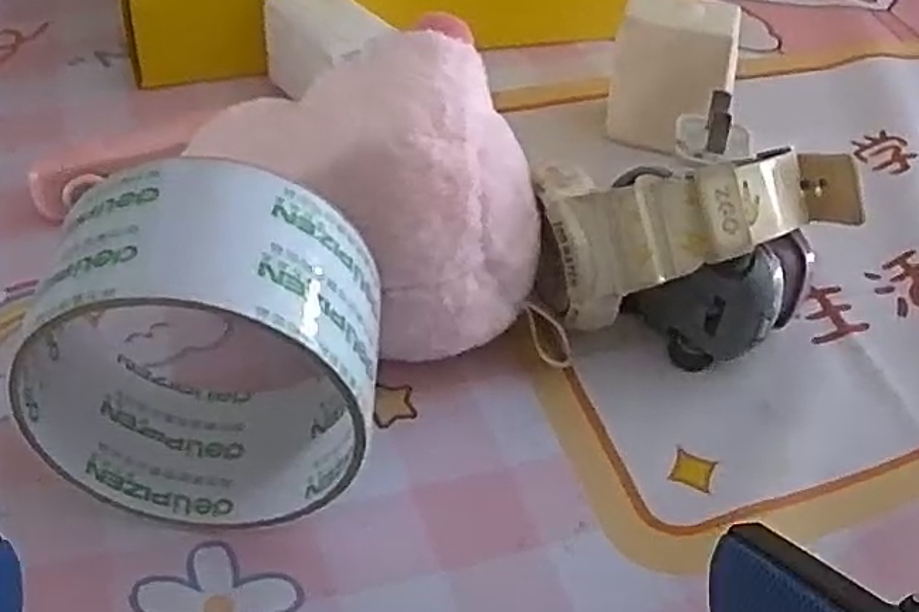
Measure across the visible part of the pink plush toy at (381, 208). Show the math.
Actual span ~ 8.2 cm
Edges: (321, 77), (449, 356)
Span in pixels = sqrt((449 - 321)**2 + (356 - 77)**2) = 307 px
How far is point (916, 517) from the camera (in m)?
0.256
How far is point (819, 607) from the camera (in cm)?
10.5
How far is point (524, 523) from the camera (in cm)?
26.0
